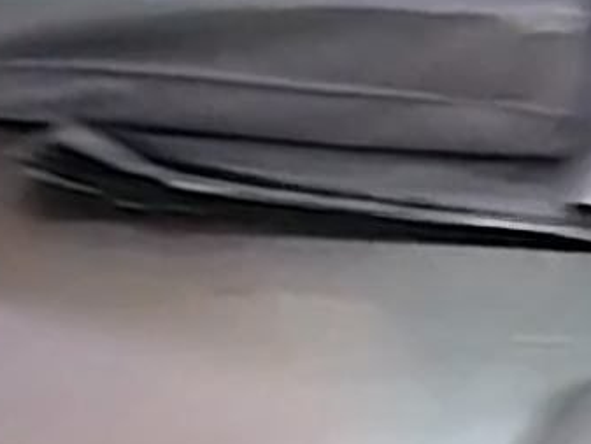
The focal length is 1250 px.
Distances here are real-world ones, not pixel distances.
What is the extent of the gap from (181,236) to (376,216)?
12.8cm

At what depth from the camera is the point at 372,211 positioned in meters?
0.825

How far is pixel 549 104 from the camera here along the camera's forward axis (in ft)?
2.742

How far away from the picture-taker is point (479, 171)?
32.83 inches

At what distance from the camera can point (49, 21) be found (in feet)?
2.705

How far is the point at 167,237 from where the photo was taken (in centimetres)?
80.6

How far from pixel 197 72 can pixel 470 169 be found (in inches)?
7.81

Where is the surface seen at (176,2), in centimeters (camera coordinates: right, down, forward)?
(-8.2, -15.0, 85.6)

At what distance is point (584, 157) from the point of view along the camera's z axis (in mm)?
824

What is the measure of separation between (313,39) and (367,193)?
0.122m

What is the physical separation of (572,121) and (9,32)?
1.229ft

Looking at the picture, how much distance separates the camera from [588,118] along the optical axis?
2.739ft

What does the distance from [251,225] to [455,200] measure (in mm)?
134

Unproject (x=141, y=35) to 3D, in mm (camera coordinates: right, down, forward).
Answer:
(-106, -127, 852)

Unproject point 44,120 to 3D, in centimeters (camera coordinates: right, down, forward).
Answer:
(-17.1, -7.0, 84.6)

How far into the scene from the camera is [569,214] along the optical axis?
2.614 ft

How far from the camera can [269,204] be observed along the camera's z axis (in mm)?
823

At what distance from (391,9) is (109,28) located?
19.7 cm
